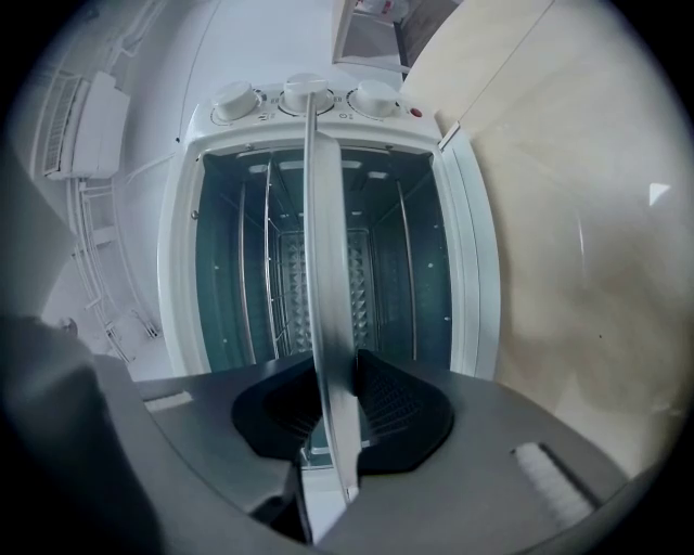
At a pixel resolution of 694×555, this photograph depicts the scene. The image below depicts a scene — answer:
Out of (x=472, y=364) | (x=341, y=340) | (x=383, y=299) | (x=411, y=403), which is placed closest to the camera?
(x=411, y=403)

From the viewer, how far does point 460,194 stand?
0.369 ft

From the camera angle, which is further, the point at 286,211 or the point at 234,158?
the point at 286,211

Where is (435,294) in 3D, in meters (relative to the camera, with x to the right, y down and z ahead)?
(0.093, 0.024, 0.164)

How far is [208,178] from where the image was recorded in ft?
0.346

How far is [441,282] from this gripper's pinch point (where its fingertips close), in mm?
120

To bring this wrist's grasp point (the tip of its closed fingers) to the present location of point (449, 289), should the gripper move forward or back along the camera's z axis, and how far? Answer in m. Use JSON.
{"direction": "forward", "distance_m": 0.034}

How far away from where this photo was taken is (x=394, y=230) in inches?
10.66

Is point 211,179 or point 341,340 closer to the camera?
point 341,340

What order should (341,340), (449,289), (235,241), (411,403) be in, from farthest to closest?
(235,241), (449,289), (341,340), (411,403)

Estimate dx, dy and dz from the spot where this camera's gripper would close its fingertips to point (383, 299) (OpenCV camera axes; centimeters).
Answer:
(7.8, 0.4, 22.5)

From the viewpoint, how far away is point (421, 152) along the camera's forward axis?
130mm

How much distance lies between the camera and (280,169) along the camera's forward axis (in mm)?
141

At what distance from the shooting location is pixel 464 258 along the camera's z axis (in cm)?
11.7

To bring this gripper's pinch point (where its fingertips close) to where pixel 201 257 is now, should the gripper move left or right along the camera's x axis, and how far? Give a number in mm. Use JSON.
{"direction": "left", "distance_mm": 112}

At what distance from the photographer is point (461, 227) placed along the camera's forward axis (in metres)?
0.117

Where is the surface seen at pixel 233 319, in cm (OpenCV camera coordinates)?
(-11.9, 4.9, 14.5)

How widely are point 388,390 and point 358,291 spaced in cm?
28.8

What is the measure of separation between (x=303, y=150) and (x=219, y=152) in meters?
0.074

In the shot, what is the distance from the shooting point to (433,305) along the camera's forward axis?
0.548 ft

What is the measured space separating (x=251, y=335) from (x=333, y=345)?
4.84 inches

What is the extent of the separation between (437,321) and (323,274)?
142 mm

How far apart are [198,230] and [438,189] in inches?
8.30

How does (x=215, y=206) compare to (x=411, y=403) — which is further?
(x=215, y=206)

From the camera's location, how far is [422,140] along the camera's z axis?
0.121 m

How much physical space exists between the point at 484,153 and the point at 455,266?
10.6cm

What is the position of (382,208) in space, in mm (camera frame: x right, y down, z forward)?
(56, -108, 264)
